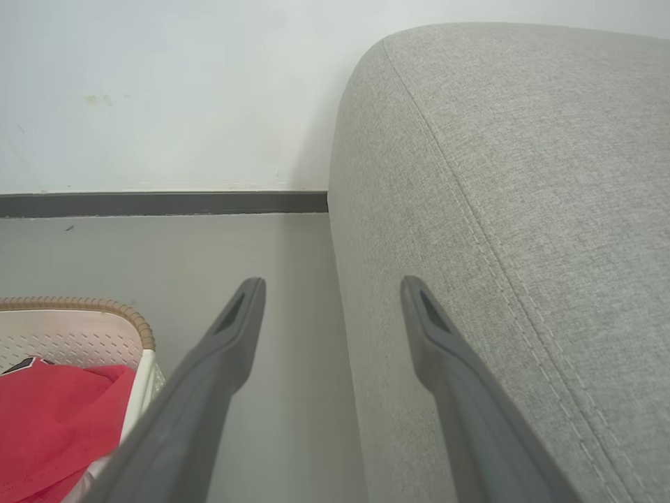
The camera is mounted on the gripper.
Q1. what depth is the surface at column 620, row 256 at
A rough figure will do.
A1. Roughly 13cm.

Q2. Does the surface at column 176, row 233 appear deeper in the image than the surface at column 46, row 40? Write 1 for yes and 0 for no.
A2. 1

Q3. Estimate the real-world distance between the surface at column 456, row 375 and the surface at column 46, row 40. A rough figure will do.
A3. Roughly 58cm.

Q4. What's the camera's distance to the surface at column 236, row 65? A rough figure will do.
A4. Roughly 46cm.

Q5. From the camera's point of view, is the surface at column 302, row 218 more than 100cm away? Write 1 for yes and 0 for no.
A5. 0

